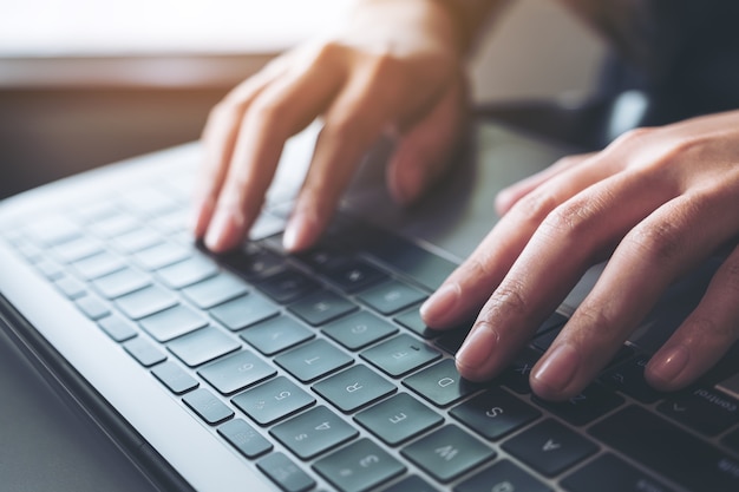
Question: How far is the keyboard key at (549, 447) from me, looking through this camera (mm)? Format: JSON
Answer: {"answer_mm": 289}

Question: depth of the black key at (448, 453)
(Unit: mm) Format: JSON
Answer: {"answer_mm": 291}

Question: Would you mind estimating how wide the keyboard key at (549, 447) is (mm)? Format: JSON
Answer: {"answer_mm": 13}

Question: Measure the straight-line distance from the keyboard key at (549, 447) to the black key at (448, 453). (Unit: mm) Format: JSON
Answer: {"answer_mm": 24}

